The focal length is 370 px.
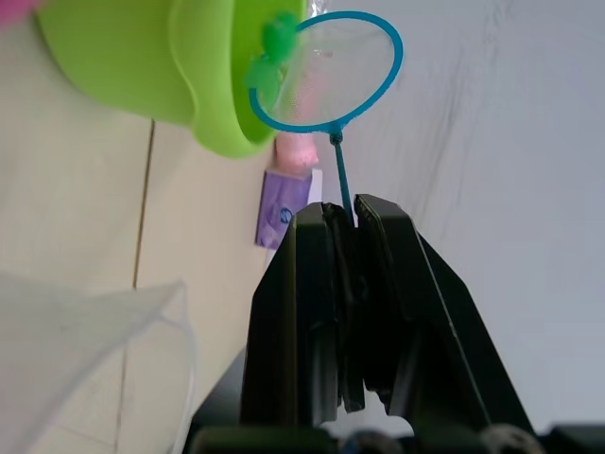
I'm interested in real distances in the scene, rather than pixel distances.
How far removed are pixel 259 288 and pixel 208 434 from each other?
0.024m

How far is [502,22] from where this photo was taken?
0.540m

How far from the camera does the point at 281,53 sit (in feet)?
0.577

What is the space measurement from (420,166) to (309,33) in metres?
0.446

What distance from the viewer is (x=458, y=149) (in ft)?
1.909

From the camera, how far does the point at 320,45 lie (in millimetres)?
188

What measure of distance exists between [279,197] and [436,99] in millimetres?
290

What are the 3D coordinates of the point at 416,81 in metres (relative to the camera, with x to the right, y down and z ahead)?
(0.177, -0.222, 0.574)

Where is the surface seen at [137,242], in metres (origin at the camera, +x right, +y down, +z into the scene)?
(-0.119, 0.013, 0.265)

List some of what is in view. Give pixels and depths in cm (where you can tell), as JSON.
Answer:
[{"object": "green fish", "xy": [274, 43], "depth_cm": 17.4}, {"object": "cup", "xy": [85, 359]}, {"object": "hoop", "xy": [326, 72]}]

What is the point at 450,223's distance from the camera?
603 mm

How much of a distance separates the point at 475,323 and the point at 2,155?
190mm

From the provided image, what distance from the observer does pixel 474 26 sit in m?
0.547

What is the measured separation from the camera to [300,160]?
556mm

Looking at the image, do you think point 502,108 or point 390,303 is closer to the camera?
point 390,303

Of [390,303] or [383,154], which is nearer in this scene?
[390,303]

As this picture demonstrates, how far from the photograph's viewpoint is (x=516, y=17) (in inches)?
21.11

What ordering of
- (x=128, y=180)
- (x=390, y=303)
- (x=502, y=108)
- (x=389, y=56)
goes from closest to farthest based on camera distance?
1. (x=390, y=303)
2. (x=389, y=56)
3. (x=128, y=180)
4. (x=502, y=108)
